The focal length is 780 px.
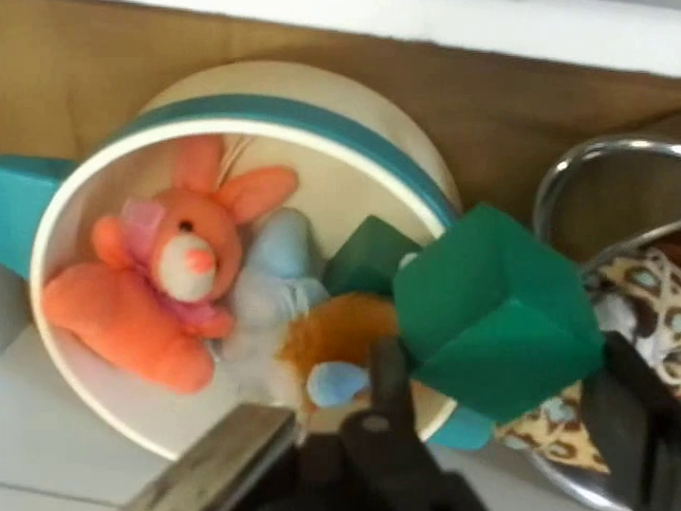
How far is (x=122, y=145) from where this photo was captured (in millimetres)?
190

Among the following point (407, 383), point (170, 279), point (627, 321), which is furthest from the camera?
point (170, 279)

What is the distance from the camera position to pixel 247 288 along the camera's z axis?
24.0 cm

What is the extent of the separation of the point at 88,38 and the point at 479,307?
0.532 ft

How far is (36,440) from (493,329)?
17.6cm

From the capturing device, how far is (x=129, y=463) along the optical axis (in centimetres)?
24.8

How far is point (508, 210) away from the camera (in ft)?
0.807

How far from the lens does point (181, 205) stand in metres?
0.234

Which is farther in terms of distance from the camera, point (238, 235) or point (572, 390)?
point (238, 235)

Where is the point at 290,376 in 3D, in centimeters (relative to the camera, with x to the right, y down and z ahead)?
(-1.4, 3.4, 21.9)

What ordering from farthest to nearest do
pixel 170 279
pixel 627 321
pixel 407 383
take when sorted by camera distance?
pixel 170 279 > pixel 627 321 > pixel 407 383

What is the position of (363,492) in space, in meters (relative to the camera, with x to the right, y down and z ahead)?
(0.003, 0.033, 0.108)

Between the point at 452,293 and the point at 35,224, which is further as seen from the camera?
the point at 35,224

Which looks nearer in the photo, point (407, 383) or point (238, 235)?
point (407, 383)

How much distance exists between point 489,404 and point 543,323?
0.086ft

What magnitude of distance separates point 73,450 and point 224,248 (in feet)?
0.277

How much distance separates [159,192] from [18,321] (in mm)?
104

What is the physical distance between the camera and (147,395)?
9.77 inches

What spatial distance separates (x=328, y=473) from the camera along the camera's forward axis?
0.118 m

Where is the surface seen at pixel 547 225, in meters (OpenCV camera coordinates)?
(0.054, -0.008, 0.200)

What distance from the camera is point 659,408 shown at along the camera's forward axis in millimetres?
130

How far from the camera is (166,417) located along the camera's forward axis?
249 mm

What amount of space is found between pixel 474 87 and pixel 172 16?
91 millimetres
